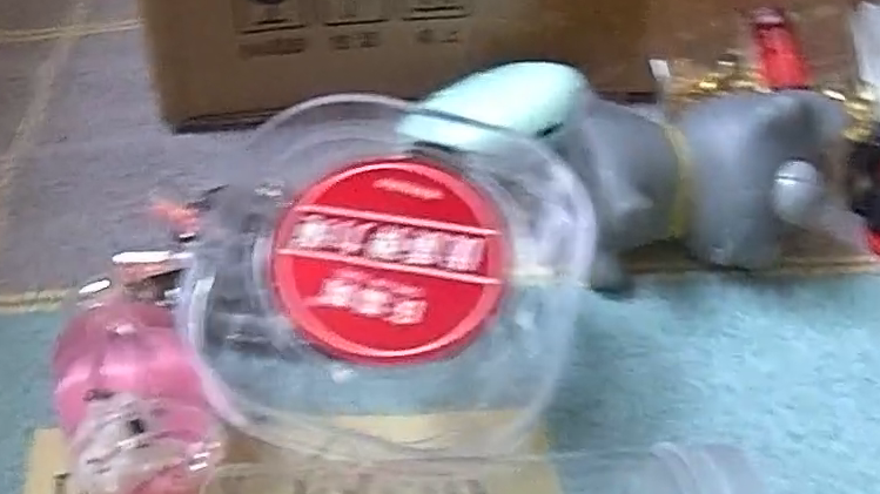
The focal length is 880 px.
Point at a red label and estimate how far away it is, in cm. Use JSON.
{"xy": [390, 264], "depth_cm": 16.2}
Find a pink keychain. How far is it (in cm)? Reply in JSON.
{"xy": [141, 427], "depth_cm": 16.3}
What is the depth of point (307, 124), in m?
0.172
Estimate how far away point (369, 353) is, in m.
0.155
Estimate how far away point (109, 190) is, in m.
0.241
